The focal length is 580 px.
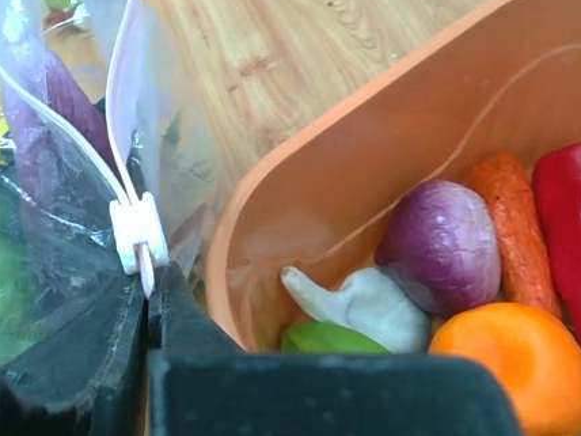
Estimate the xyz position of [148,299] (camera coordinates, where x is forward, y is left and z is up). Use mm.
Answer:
(109, 27, -16)

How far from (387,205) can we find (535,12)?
0.124m

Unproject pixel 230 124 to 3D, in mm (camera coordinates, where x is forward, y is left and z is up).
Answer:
(490, 52, 79)

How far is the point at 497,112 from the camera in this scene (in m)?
0.361

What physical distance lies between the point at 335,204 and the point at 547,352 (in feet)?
0.381

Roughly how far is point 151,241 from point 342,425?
3.61 inches

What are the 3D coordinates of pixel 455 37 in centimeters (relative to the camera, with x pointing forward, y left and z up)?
(28.8, -7.5, 8.4)

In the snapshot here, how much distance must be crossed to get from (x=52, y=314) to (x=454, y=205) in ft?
0.717

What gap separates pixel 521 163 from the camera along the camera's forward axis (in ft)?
1.287

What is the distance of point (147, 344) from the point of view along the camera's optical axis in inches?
3.87

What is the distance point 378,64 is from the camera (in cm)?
51.3

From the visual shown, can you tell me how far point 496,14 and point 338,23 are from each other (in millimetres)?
264

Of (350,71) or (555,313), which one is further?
(350,71)

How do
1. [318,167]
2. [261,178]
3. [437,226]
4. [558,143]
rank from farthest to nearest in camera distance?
[558,143] → [437,226] → [318,167] → [261,178]

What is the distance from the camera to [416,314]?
354 millimetres

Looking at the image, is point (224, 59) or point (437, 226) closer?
point (437, 226)

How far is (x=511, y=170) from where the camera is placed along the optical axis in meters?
0.373

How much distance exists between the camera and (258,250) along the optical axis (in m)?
0.278

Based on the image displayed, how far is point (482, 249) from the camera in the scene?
317mm

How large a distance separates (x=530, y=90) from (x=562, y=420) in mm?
175

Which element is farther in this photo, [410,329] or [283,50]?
[283,50]

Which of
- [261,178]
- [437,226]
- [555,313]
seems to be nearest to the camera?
[261,178]

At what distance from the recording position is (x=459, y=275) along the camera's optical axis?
1.038ft
